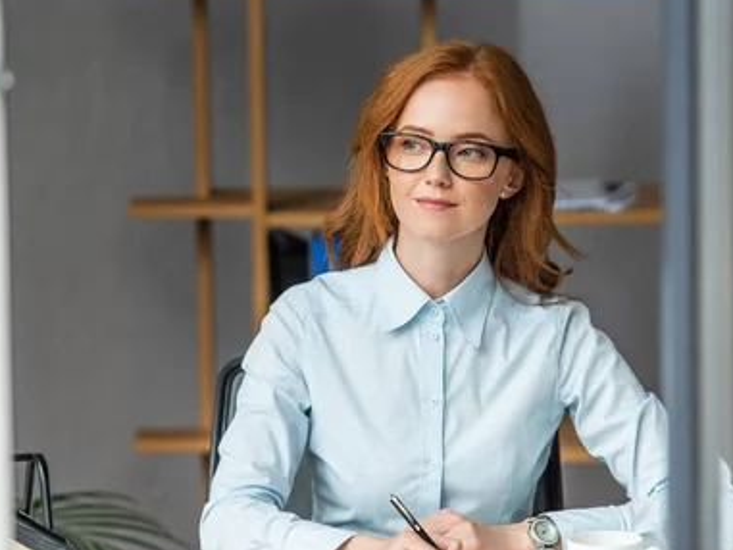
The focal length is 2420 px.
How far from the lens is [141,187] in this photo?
19.6 feet

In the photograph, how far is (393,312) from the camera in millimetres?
3693

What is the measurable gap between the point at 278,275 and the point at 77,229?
76 centimetres

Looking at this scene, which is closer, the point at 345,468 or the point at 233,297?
the point at 345,468

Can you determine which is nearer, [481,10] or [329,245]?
[329,245]

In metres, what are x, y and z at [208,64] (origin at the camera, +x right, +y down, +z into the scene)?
(-0.37, -0.50, 5.71)

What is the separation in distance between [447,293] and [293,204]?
1.70m

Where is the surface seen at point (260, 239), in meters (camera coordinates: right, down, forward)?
(-0.23, -0.08, 5.23)

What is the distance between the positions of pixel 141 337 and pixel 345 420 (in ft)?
8.10

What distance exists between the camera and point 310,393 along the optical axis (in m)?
3.64

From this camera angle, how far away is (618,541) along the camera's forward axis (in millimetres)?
3029

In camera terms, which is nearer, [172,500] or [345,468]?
[345,468]

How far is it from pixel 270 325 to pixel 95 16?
7.73 ft

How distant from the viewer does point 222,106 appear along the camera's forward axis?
5933 millimetres

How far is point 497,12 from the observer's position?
5.96 m

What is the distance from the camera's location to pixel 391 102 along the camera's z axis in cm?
370

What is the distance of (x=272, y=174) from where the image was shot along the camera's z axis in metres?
6.03

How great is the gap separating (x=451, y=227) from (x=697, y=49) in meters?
1.59

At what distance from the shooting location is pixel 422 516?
3611 mm

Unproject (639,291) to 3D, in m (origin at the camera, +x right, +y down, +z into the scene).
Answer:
(0.69, 0.04, 6.10)

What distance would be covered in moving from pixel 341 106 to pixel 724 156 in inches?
158
